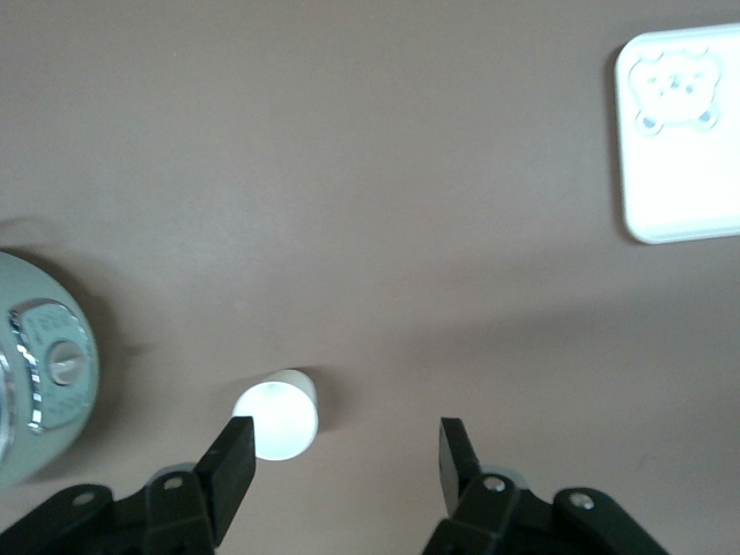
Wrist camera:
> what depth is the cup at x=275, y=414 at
16.5 in
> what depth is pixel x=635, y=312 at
19.9 in
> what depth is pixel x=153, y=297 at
19.4 in
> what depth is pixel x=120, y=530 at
4.0 in
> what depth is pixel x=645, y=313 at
20.0 in
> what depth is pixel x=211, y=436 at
20.0 in
